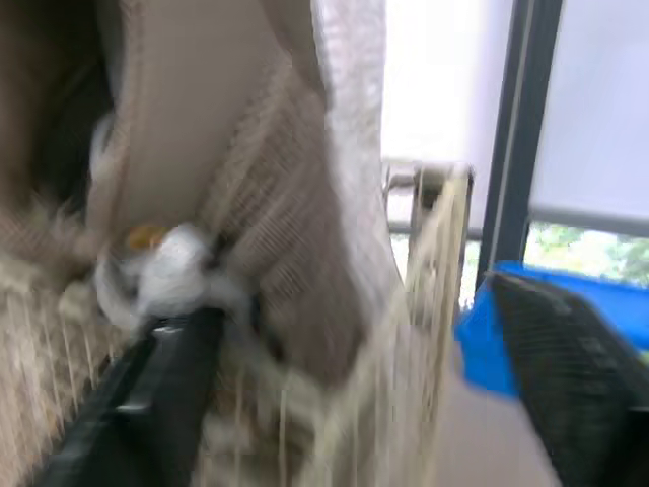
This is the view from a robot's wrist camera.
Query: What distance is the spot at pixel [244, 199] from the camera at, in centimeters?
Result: 8.2 cm.
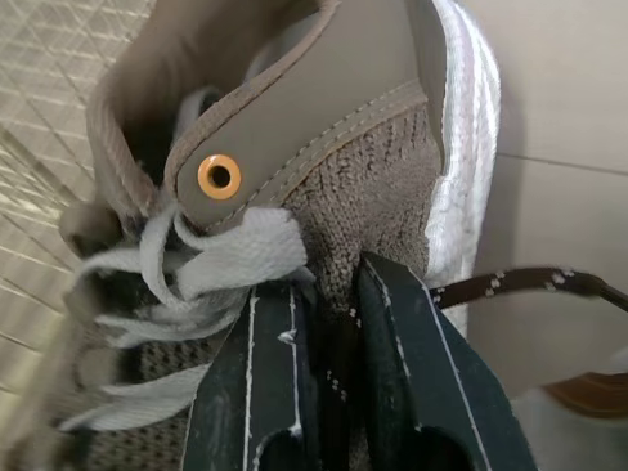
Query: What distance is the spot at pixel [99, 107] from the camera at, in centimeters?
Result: 9.3 cm.
